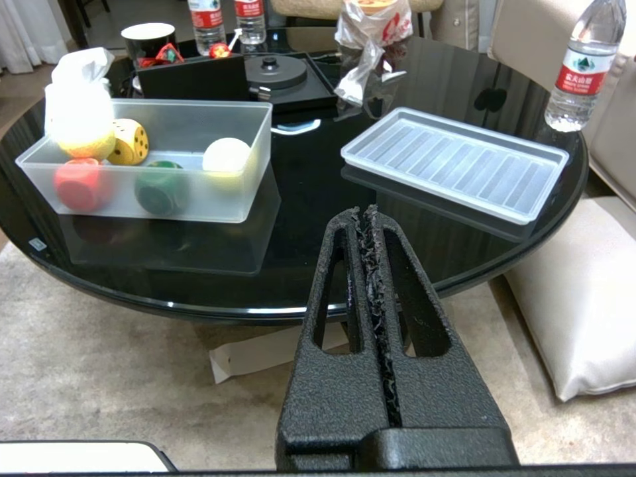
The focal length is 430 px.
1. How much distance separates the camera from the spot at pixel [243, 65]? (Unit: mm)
About 671 millimeters.
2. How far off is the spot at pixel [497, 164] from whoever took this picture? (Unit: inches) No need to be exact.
It's about 22 inches away.
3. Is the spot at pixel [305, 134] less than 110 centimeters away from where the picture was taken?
yes
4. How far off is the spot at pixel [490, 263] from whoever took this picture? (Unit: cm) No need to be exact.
44 centimeters.
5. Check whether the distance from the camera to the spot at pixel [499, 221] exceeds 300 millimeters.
yes
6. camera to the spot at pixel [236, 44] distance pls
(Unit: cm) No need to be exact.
I'd say 99 centimeters.
